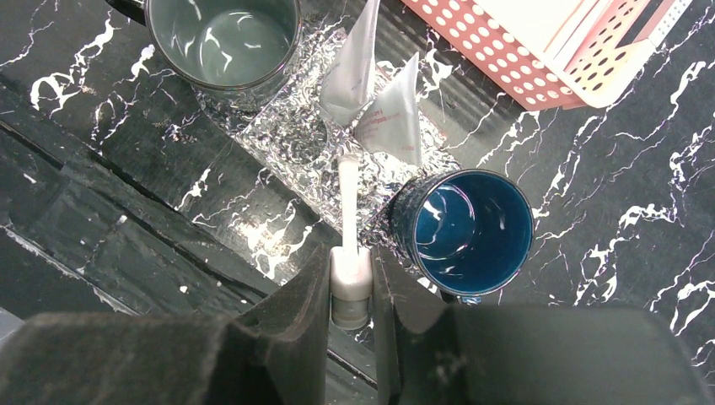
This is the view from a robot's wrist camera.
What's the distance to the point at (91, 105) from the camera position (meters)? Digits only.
0.293

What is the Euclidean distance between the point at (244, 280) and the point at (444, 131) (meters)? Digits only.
0.226

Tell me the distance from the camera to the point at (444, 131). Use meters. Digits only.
0.333

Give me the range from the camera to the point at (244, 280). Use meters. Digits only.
0.326

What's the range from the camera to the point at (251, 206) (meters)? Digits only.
0.316

